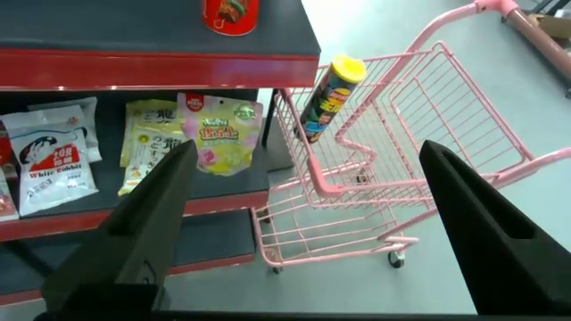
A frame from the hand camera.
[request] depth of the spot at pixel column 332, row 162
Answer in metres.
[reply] 1.41 meters
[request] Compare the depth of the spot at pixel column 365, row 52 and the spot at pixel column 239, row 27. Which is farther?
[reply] the spot at pixel column 365, row 52
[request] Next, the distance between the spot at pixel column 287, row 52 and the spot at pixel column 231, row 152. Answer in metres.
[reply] 0.34 meters
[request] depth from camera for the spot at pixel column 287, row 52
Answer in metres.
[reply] 0.35 meters
